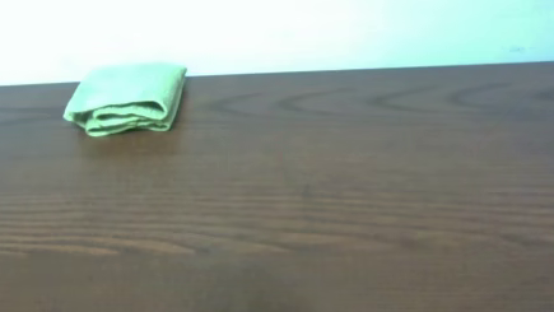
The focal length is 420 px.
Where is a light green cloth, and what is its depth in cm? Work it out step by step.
Pixel: (125, 98)
Opposite edges: (68, 103), (180, 95)
Span in the image = sqrt((180 - 68)^2 + (103 - 95)^2) = 112 px
Real span: about 12.9 cm
Depth = focal length * real span / span in the image = 420 * 12.9 / 112 = 48.4 cm
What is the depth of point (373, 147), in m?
0.428
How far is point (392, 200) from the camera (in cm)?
36.2
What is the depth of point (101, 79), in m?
0.504
